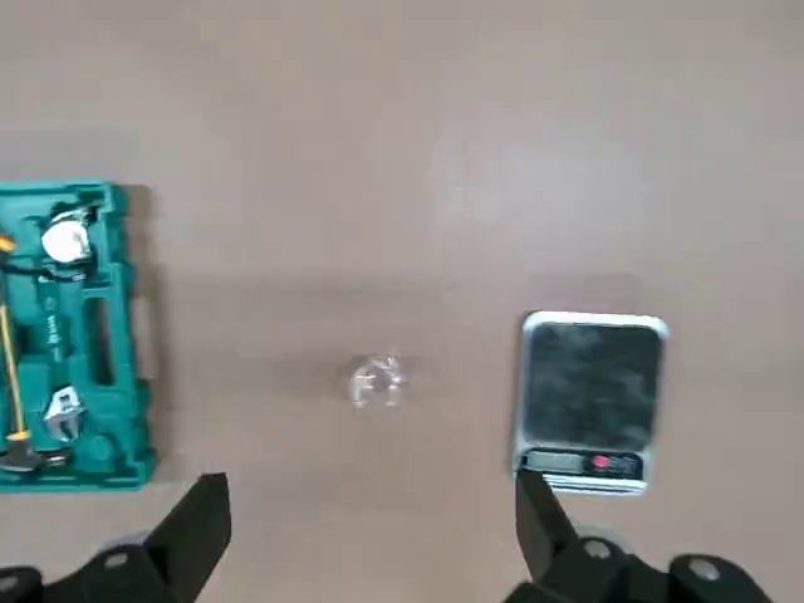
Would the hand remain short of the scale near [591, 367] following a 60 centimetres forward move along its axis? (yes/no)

No.

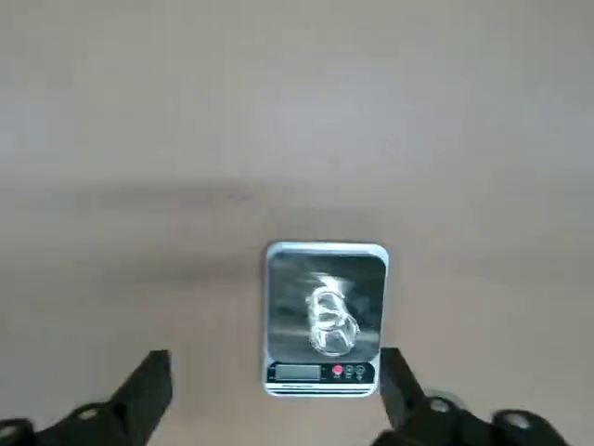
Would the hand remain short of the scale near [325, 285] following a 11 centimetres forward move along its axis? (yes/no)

Yes.

